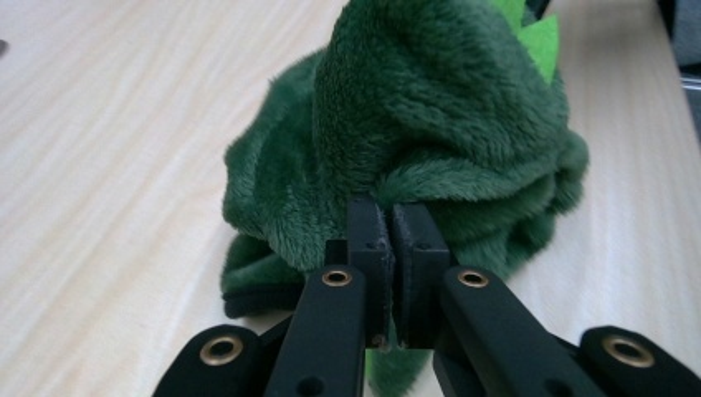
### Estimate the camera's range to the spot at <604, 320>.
About 144 millimetres

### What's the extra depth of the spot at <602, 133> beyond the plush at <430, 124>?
About 105 millimetres

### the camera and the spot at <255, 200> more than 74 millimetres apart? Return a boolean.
True

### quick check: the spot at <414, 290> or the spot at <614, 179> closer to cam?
The spot at <414, 290>

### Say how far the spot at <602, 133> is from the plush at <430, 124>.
About 160 millimetres

